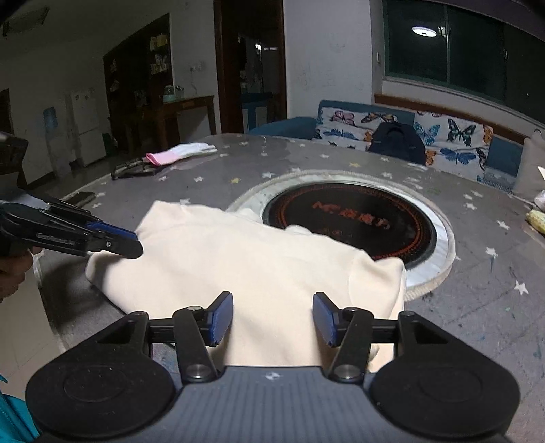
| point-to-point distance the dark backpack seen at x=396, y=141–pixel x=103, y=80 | 4.86 metres. |
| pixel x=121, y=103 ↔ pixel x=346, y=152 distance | 4.57 metres. |
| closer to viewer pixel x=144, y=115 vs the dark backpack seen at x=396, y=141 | The dark backpack seen at x=396, y=141. |
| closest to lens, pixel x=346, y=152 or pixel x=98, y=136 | Pixel x=346, y=152. |
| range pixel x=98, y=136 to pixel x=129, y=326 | 4.88 metres. |
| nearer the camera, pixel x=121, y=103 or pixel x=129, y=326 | Pixel x=129, y=326. |
